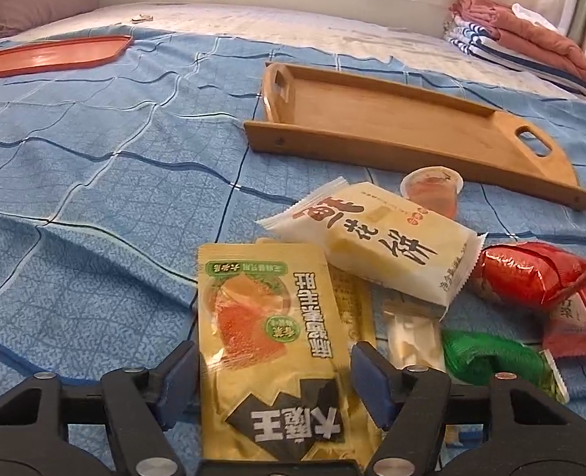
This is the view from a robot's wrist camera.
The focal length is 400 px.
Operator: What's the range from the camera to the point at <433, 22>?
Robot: approximately 1.509 meters
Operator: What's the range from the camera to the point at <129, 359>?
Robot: approximately 0.155 meters
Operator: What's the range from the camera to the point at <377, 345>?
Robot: approximately 0.181 meters
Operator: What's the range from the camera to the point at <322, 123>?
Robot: approximately 0.395 meters
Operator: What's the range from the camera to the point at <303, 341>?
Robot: approximately 0.171 meters
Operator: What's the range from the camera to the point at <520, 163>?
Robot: approximately 0.418 meters
